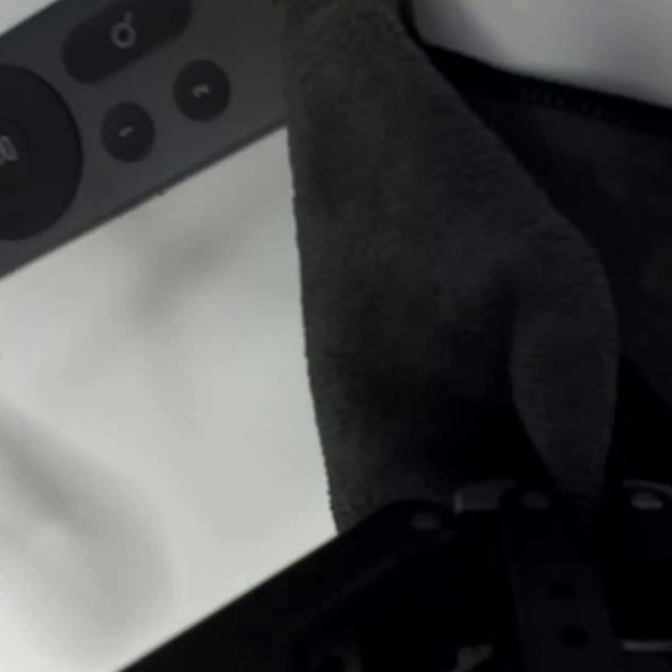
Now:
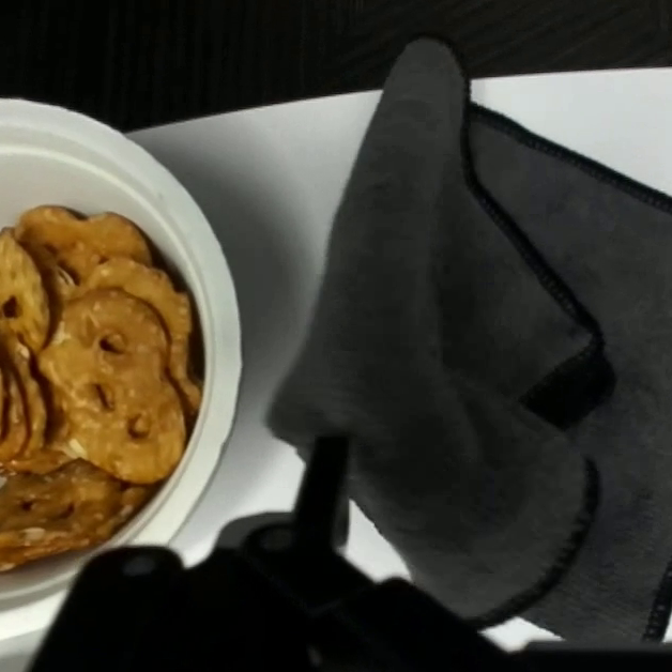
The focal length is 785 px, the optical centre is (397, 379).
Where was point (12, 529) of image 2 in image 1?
out of view
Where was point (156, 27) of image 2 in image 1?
out of view
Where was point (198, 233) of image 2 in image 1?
out of view
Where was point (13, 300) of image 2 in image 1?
out of view
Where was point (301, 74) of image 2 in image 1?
out of view
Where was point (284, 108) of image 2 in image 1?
out of view
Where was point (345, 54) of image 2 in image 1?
out of view
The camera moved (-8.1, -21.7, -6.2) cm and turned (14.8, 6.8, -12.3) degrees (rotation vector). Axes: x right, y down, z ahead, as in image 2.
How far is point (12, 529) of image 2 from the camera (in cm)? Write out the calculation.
Same point in image 1: out of view, so can't triangulate
Depth ≈ 23.7 cm
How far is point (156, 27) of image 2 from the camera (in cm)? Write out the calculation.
Same point in image 1: out of view, so can't triangulate
Depth ≈ 111.2 cm
